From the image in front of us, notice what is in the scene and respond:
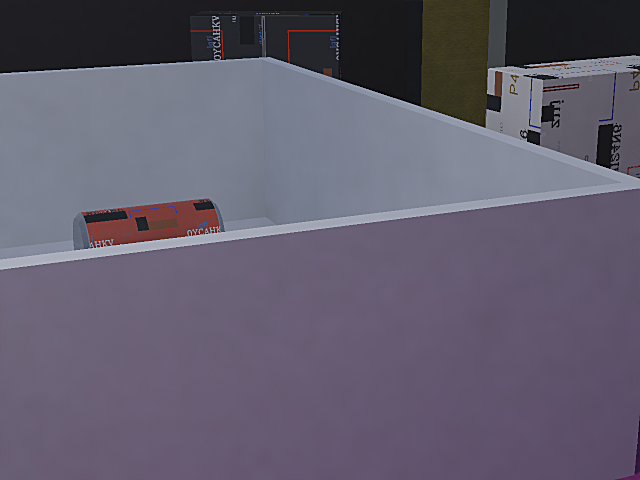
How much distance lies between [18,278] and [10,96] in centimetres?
59.0

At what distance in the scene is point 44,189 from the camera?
1003 mm

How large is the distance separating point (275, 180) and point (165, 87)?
0.475 feet

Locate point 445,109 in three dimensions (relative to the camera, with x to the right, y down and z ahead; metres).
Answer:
(0.574, -0.597, 4.718)

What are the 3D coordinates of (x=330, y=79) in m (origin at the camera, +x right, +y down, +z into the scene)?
(0.009, -0.142, 0.913)

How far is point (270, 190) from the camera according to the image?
1077 mm

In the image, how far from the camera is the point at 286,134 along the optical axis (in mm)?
1011

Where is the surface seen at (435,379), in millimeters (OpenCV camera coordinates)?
(58, 70, 517)

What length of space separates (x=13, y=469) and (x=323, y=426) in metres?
0.145

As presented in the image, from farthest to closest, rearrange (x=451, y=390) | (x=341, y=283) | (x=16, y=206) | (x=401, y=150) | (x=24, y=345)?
(x=16, y=206) > (x=401, y=150) > (x=451, y=390) > (x=341, y=283) > (x=24, y=345)

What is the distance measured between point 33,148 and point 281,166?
0.241 meters

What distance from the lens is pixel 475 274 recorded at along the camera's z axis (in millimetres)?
509

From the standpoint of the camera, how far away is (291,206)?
102.3 cm

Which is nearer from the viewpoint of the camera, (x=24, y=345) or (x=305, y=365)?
(x=24, y=345)

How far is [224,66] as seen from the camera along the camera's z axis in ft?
3.409

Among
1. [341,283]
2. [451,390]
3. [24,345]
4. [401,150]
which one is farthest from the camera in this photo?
[401,150]

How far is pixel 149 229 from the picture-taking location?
0.874 m

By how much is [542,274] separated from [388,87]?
1053 mm

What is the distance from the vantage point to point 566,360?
0.546m

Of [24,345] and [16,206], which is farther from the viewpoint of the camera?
[16,206]

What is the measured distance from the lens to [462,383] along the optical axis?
52.4 centimetres

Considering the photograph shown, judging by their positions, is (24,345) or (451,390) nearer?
(24,345)

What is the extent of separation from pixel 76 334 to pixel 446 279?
0.586 ft
